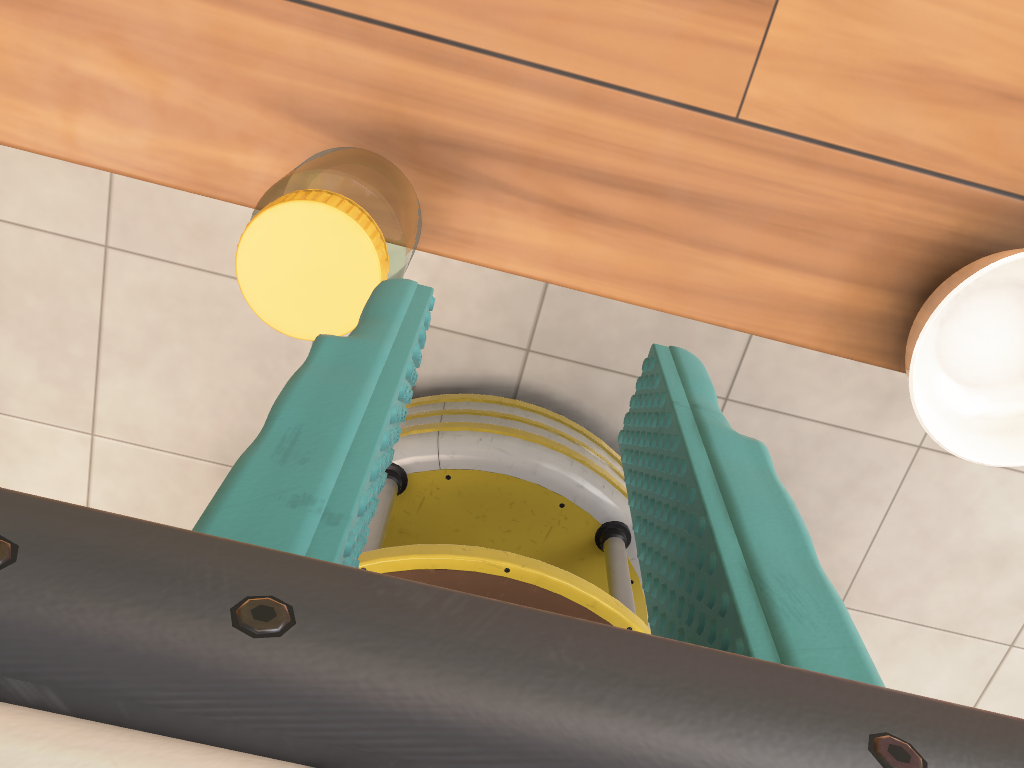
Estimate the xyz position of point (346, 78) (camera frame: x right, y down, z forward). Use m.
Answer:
(-0.081, -0.149, 0.439)

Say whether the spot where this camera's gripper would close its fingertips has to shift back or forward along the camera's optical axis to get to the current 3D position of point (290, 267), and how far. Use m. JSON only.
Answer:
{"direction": "forward", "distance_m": 0.187}

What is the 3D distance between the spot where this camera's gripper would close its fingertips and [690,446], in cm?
5.3

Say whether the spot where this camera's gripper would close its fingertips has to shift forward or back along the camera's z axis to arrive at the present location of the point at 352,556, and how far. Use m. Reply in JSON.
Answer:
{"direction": "back", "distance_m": 0.074}

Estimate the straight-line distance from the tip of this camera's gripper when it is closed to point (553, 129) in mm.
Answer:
288

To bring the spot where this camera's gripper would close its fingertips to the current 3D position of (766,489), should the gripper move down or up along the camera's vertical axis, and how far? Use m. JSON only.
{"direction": "down", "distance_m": 0.019}

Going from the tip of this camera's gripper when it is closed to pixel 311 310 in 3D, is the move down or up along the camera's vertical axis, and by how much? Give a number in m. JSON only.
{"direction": "up", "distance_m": 0.028}

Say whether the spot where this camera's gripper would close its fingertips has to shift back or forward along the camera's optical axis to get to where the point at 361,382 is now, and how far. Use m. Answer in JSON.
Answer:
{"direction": "back", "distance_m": 0.055}

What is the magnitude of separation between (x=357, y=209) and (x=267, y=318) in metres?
0.060

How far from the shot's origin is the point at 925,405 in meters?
0.472

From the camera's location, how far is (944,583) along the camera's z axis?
1432 mm

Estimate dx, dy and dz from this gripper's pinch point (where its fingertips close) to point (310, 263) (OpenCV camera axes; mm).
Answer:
(-87, -46, 186)

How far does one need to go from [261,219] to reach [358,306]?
52 mm

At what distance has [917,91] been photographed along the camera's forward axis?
435 mm

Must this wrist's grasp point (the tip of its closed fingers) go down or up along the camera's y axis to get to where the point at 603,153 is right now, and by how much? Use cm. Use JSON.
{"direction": "up", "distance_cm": 11.2}

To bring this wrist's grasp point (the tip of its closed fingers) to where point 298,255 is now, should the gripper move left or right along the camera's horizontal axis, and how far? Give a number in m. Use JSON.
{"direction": "left", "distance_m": 0.091}

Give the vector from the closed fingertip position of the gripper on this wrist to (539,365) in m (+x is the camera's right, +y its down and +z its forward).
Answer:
(0.036, -0.023, 1.112)

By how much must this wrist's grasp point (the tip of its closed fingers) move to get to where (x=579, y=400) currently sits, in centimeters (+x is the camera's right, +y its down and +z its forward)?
(9.5, 2.8, 113.3)

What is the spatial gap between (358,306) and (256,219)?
2.11 inches

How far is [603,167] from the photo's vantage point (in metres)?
0.453
